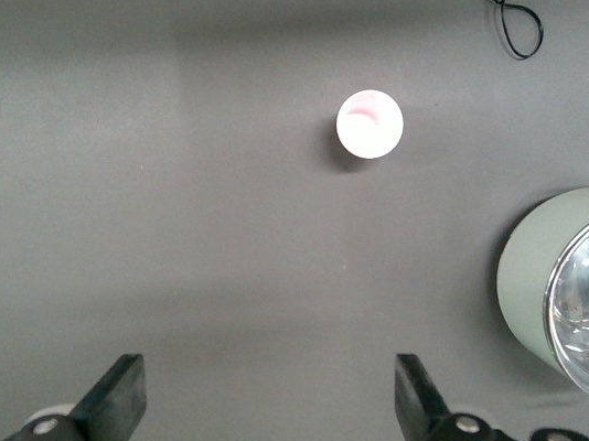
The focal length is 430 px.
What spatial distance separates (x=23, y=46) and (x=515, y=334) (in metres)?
0.757

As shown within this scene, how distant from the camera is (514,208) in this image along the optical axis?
58.6 cm

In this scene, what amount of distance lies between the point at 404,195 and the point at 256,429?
1.321 feet

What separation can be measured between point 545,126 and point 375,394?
441 millimetres

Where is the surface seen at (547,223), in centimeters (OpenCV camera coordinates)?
(30.9, 0.3, 52.1)

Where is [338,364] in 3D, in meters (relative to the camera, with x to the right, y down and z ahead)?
(0.062, 0.207, 0.615)

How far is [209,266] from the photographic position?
593mm

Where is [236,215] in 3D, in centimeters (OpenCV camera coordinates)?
(-7.9, -0.7, 58.3)

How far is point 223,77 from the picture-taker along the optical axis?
21.97 inches

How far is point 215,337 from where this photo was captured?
1.994ft

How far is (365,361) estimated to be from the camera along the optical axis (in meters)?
0.615

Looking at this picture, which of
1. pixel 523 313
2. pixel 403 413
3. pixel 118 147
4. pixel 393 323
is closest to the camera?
pixel 403 413

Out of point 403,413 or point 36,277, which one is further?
point 36,277

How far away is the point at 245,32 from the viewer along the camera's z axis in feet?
1.806

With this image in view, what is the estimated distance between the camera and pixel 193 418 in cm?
62.5

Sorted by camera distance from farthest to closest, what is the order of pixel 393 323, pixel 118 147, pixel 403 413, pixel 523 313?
pixel 393 323 → pixel 118 147 → pixel 523 313 → pixel 403 413

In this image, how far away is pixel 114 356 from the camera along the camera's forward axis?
0.609 meters

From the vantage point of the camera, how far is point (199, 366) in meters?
0.614

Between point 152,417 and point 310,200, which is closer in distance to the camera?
point 310,200

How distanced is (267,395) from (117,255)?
294mm

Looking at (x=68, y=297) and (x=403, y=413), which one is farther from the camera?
(x=68, y=297)

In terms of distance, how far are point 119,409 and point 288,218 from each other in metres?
0.461

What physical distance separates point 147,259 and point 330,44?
1.250ft
